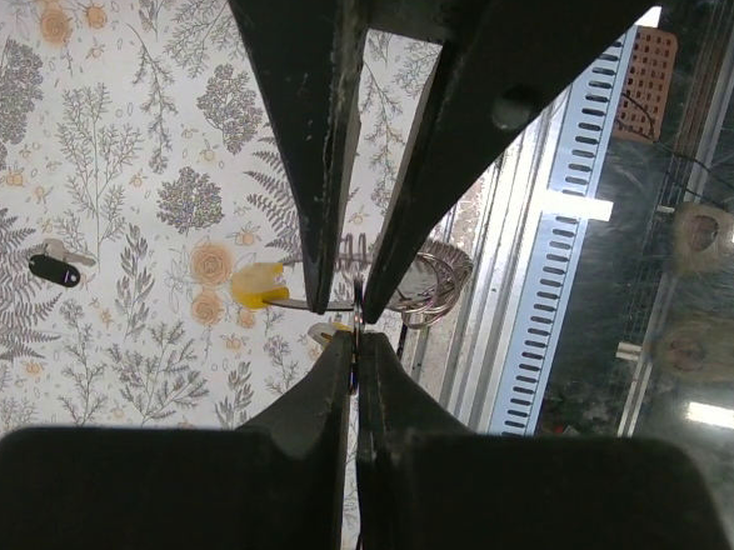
> I want to know how far the spot at pixel (223, 203) is from the camera.
[a] 0.43 m
[b] 0.10 m
[c] 0.21 m
[a]
> How much distance separates the camera from the spot at pixel (518, 258)?
[a] 0.29 m
[b] 0.13 m
[c] 0.42 m
[d] 0.20 m
[c]
> What's the depth of the spot at pixel (213, 113) in this frame?
[a] 0.42 m
[b] 0.65 m
[c] 0.28 m
[a]
> how far away is the spot at pixel (113, 191) from the camera in this shot
[a] 0.44 m
[b] 0.21 m
[c] 0.93 m
[d] 1.95 m
[a]
> So how far away from us is the spot at pixel (360, 230) in this picture?
[a] 1.14 m
[b] 0.70 m
[c] 0.43 m
[c]
